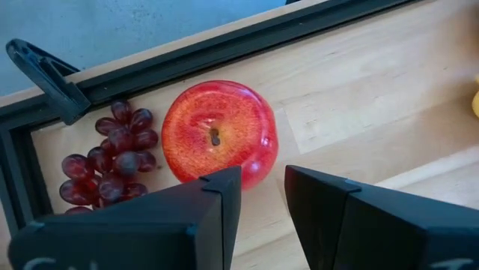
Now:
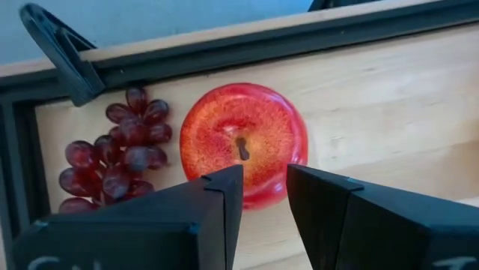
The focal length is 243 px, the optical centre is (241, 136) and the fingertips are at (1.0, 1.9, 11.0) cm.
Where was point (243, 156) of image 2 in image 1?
[214, 142]
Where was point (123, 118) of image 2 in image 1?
[111, 129]
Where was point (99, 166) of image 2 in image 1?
[95, 176]
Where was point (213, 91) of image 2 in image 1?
[185, 91]
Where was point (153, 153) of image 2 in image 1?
[141, 157]
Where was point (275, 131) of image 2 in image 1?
[241, 118]
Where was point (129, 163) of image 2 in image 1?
[120, 167]
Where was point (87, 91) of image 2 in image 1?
[76, 109]
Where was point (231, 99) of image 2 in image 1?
[200, 95]
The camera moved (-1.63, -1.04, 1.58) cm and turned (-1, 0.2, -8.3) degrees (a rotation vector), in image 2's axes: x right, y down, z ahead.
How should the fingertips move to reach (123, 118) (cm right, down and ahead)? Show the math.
Same point in image 1: (111, 129)
Lens distortion: small
Corrected for the turn = (111, 129) rotated by (1, -0.2, 8.3) degrees = (112, 106)
Disparity in y = 106 - 118 = -12 px
Pixels from centre = 106 - 136 = -30 px
Depth = (focal length * move down - pixels from centre * move ahead) / disparity = (243 * (-1.04) - (-30) * 1.58) / (-12) = (-252.72 - (-47.4)) / (-12) = -205.32 / (-12) = 17.1 cm
Right of the camera = (x - centre x) * depth / focal length = (123 - 241) * 17.1 / 243 = -8.3 cm
Down from the camera = (y - centre y) * depth / focal length = (118 - 136) * 17.1 / 243 = -1.3 cm
Offset = (right, down, depth) - fingertips = (-8.3, -1.3, 17.1) - (1.0, 1.9, 11.0) = (-9.3, -3.2, 6.1) cm
Between the fingers? no
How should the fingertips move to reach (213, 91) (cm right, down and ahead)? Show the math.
Same point in image 1: (185, 91)
Lens distortion: small
Corrected for the turn = (185, 91) rotated by (1, -0.2, 8.3) degrees = (191, 79)
Disparity in x = 191 - 213 = -22 px
Pixels from centre = 191 - 241 = -50 px
Depth = (focal length * move right - pixels from centre * move ahead) / disparity = (243 * (-1.63) - (-50) * 1.58) / (-22) = (-396.09 - (-79)) / (-22) = -317.09 / (-22) = 14.4 cm
Right of the camera = (x - centre x) * depth / focal length = (213 - 241) * 14.4 / 243 = -1.7 cm
Down from the camera = (y - centre y) * depth / focal length = (91 - 136) * 14.4 / 243 = -2.7 cm
Offset = (right, down, depth) - fingertips = (-1.7, -2.7, 14.4) - (1.0, 1.9, 11.0) = (-2.7, -4.6, 3.4) cm
Between the fingers? no
